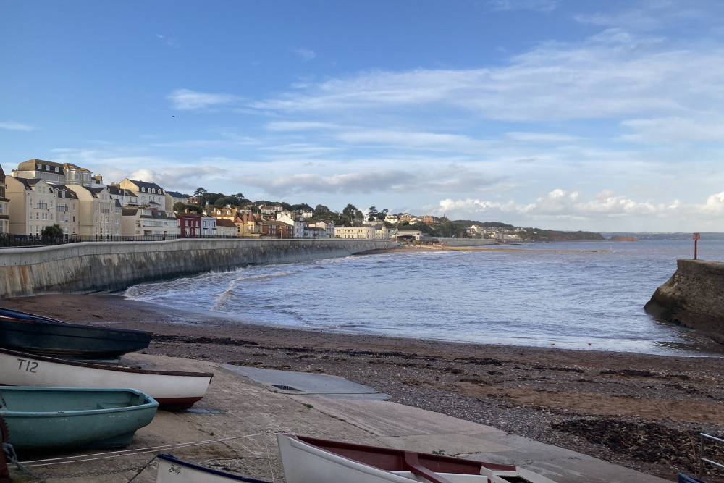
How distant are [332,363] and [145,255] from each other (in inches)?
1427

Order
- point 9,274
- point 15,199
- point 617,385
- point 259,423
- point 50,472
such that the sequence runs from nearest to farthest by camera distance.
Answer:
point 50,472
point 259,423
point 617,385
point 9,274
point 15,199

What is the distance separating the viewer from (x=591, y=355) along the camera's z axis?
55.9ft

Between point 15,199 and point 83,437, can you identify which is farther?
point 15,199

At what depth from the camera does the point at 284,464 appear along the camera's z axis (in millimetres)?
4570

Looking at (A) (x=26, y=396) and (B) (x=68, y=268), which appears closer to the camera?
(A) (x=26, y=396)

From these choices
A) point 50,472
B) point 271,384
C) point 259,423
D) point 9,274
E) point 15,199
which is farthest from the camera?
point 15,199

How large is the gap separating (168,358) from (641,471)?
9547mm

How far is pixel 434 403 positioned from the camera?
405 inches

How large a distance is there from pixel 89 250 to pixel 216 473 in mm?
36279

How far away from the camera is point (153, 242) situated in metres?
47.7

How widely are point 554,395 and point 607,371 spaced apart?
3.74m

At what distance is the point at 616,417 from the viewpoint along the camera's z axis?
31.9ft

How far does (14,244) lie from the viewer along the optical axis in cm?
3256

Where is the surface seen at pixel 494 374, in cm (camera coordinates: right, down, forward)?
(342, 343, 1341)

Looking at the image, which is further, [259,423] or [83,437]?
[259,423]

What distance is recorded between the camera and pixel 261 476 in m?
5.52

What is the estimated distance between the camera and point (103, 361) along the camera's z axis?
9.02 metres

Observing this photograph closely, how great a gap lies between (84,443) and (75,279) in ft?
103

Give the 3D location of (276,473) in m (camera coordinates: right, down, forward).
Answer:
(-0.93, 2.54, 5.70)

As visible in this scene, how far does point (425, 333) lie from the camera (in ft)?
71.5

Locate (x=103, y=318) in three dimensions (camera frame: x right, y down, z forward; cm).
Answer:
(-1059, 315, 2138)

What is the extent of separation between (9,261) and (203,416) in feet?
76.7
